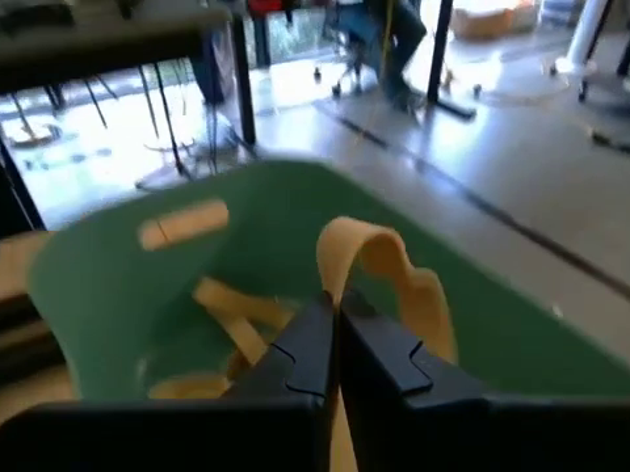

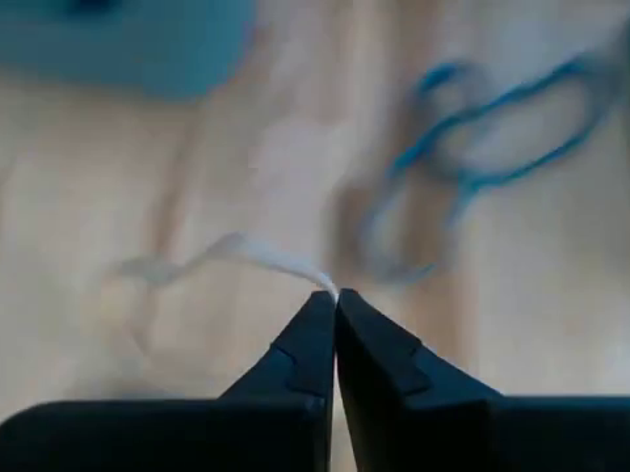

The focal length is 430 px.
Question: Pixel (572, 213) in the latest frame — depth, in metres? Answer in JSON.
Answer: {"answer_m": 0.3}

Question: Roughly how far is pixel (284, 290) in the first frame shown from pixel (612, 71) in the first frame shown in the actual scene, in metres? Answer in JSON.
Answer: {"answer_m": 3.7}

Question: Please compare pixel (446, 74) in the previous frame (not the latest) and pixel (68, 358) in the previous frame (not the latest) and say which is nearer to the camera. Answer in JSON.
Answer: {"answer": "pixel (68, 358) in the previous frame (not the latest)"}

